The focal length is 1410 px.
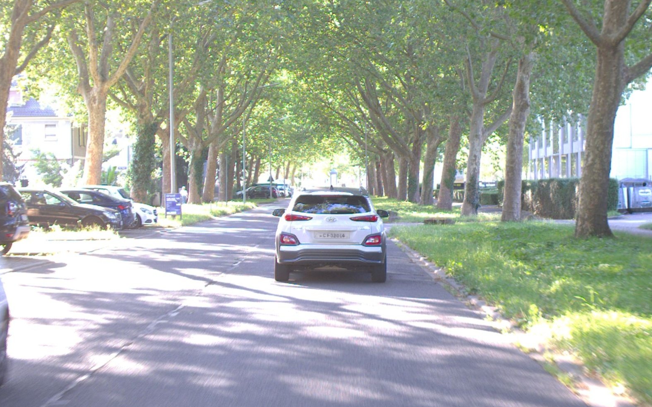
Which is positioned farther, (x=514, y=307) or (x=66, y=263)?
(x=66, y=263)

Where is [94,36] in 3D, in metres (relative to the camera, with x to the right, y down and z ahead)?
(-8.68, -6.20, 53.07)

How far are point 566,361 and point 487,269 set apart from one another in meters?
11.4

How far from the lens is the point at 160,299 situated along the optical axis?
1950 cm

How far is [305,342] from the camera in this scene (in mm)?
13914

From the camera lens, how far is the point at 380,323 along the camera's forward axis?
16.1 m

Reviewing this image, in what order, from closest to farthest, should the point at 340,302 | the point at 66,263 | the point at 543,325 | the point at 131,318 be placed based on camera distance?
the point at 543,325
the point at 131,318
the point at 340,302
the point at 66,263

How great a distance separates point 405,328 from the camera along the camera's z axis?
1527 centimetres

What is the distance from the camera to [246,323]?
52.7ft

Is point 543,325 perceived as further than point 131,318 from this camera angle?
No

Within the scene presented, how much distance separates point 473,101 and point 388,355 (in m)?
51.8

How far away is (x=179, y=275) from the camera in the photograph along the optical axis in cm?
2457

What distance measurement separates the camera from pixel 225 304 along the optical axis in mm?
18673

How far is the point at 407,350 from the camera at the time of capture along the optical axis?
13330 mm

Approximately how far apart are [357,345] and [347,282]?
9.15 m

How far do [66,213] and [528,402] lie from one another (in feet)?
110

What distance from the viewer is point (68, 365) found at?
1220 cm

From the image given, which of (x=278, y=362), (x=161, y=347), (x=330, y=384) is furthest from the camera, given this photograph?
(x=161, y=347)

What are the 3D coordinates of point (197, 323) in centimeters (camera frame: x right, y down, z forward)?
(-144, 134, 1593)

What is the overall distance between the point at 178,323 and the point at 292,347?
2.81 metres

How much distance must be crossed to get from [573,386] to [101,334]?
19.0 ft

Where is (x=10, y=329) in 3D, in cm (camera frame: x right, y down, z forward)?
(-233, 92, 1046)

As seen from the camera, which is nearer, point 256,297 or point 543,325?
point 543,325
